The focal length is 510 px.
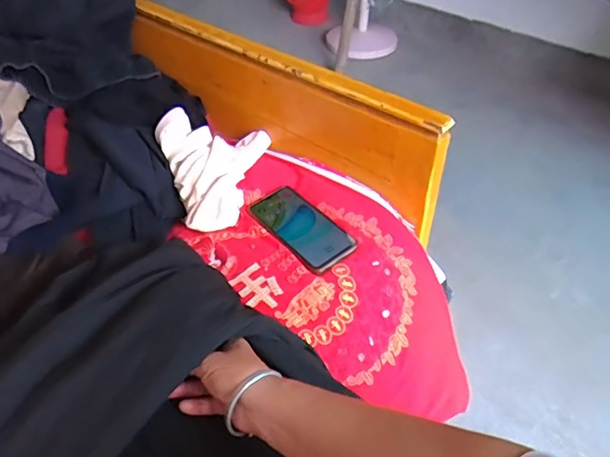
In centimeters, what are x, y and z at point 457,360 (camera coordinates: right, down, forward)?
(21.5, 18.7, 71.8)

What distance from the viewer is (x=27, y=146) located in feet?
2.403

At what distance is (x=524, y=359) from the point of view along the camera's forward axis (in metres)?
1.171

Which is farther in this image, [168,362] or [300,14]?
[300,14]

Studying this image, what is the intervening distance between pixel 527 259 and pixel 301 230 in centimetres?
90.8

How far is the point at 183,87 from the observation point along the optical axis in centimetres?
88.2

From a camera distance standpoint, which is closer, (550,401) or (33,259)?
(33,259)

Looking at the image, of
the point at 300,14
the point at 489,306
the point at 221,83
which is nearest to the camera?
the point at 221,83

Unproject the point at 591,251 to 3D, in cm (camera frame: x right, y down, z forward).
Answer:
(84.3, 6.7, 149.5)

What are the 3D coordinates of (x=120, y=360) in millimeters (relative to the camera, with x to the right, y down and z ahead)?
(-167, 120, 461)

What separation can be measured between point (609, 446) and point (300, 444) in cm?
93.6

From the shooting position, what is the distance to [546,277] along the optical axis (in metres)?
1.338

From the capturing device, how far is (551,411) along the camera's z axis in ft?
3.509

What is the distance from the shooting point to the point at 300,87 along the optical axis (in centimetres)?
69.8

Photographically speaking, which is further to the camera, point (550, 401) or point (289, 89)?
point (550, 401)

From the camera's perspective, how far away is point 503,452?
0.351 m

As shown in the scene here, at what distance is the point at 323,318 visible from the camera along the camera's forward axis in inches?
23.89

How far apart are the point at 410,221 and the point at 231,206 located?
252mm

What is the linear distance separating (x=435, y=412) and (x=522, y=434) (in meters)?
0.449

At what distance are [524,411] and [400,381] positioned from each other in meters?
0.604

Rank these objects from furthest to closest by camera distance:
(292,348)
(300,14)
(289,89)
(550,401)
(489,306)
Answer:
(300,14) → (489,306) → (550,401) → (289,89) → (292,348)

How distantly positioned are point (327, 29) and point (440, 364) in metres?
1.881

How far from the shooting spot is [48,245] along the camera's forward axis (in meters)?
0.672
